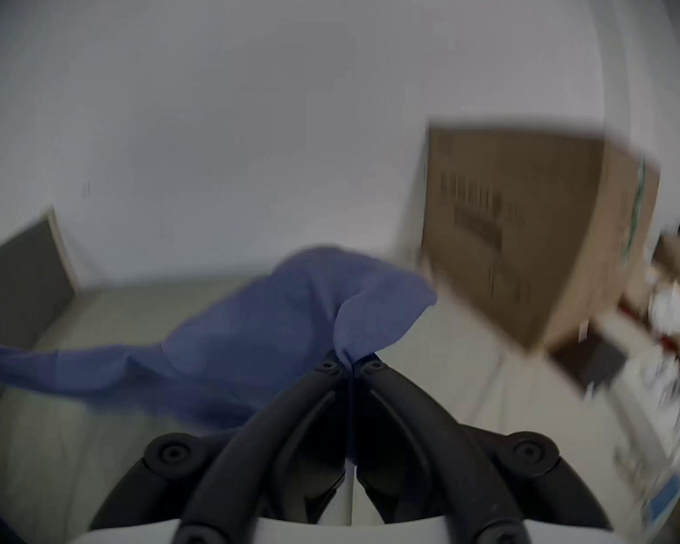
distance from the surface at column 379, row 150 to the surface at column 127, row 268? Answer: 105.7 cm
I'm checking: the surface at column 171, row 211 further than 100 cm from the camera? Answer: no
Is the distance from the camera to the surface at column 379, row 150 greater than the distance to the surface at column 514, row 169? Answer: yes
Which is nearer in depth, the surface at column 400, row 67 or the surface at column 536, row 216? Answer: the surface at column 536, row 216
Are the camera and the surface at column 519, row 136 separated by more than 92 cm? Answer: no
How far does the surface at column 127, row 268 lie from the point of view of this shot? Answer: 77.4 cm
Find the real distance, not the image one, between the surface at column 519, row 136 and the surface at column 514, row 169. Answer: 7.2 cm
